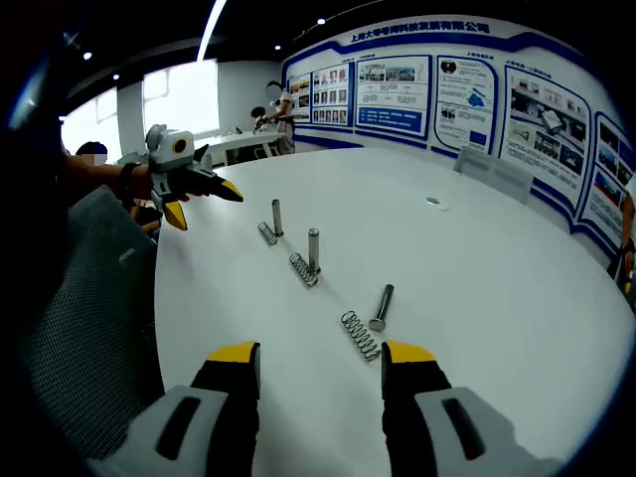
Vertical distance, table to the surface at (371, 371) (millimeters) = 0
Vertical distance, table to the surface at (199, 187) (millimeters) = 88
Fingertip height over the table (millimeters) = 53
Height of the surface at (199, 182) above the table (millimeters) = 96
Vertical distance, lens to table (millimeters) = 176
